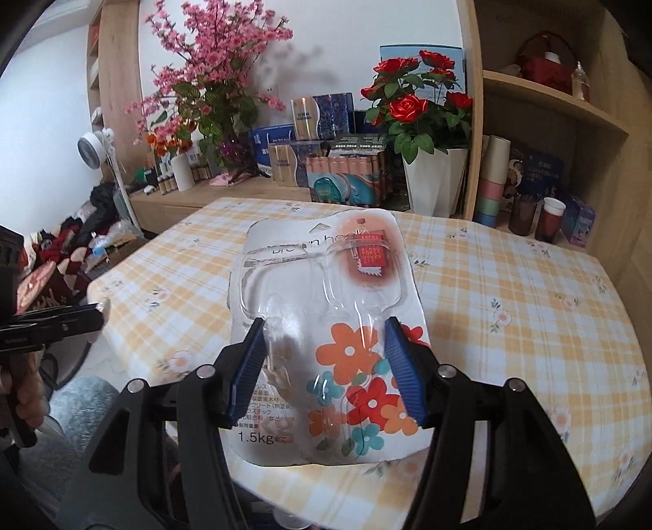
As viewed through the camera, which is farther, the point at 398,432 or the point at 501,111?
the point at 501,111

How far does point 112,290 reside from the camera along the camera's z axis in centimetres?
41.4

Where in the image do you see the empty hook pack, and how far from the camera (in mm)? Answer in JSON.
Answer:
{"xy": [330, 326], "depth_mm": 125}

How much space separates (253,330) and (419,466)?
20.2cm

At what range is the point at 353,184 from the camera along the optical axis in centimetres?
61.2

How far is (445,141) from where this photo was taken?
1.530 feet

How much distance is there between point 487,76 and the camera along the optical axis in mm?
315

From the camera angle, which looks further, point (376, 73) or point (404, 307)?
point (376, 73)

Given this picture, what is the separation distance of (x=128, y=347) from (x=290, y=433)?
0.358 meters

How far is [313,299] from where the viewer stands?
0.133 m

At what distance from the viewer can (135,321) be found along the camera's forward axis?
13.22 inches

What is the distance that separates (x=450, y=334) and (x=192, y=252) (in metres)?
0.528

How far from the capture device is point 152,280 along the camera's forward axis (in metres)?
0.434

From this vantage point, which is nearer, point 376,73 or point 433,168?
point 433,168

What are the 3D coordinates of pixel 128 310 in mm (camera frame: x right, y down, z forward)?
(-376, 92, 360)

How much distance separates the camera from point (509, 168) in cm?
54.4

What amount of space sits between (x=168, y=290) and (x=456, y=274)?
513 mm

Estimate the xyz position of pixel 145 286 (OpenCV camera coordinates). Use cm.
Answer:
(-37.5, 5.2, 41.9)
